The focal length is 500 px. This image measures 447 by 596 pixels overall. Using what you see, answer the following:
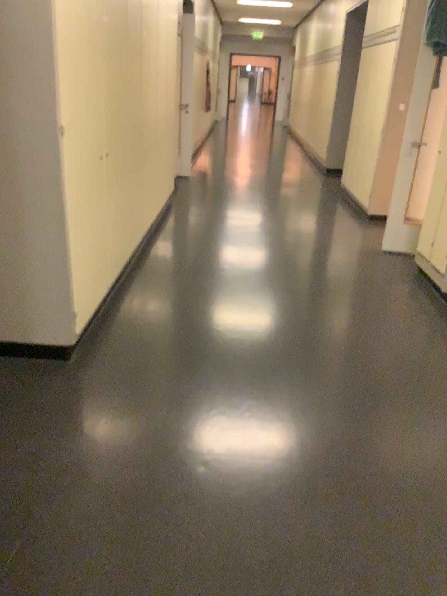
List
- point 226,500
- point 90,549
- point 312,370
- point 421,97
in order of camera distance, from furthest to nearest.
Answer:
point 421,97
point 312,370
point 226,500
point 90,549

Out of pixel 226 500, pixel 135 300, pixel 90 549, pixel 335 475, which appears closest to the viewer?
pixel 90 549

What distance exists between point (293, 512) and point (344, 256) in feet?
9.89

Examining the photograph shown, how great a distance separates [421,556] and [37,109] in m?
2.22

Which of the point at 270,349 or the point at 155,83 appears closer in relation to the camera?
the point at 270,349

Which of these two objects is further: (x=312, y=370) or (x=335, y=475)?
(x=312, y=370)

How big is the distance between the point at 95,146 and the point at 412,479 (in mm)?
2157

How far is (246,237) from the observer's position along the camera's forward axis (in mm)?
4758

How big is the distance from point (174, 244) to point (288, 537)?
123 inches

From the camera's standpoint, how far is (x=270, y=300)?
3.45 m

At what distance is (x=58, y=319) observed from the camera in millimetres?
2498

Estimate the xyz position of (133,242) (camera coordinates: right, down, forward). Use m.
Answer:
(-0.72, -0.40, 4.01)

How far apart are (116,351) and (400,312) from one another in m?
1.94

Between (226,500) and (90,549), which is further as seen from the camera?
(226,500)

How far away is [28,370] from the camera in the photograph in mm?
2506

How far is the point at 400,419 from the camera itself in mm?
2299

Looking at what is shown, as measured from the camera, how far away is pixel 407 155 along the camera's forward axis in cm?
434

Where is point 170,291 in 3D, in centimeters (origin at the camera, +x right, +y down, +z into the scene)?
(-37, 0, 350)

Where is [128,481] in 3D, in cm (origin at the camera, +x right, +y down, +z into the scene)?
(-35, 70, 184)

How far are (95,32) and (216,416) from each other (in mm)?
1958

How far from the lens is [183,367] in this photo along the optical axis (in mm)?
2588

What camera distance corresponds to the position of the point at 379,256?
4.54 meters

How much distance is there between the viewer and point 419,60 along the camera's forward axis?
4141 millimetres
